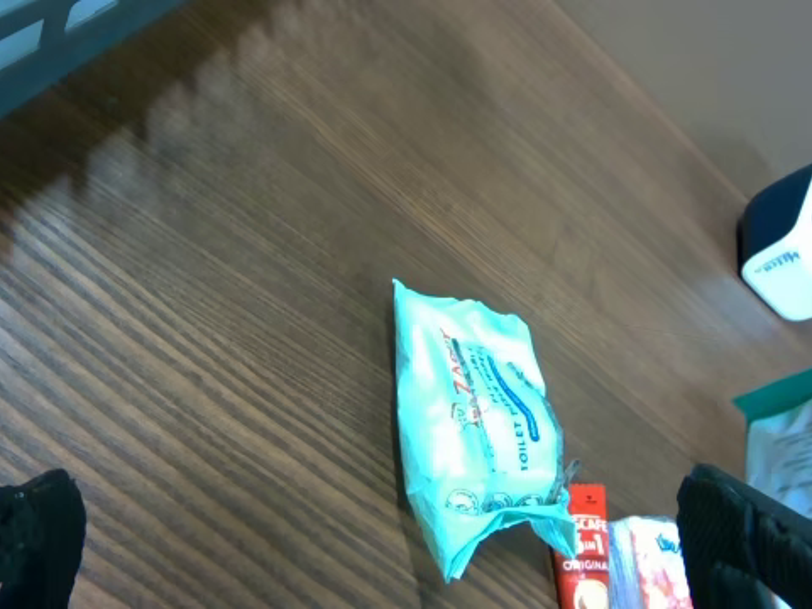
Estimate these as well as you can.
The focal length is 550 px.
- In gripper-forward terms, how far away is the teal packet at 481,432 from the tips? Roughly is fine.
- Approx. 10cm.
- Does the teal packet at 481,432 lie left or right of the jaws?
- Right, no doubt.
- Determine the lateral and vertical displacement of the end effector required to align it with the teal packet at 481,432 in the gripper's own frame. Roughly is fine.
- The gripper should go 3cm to the right and 6cm down.
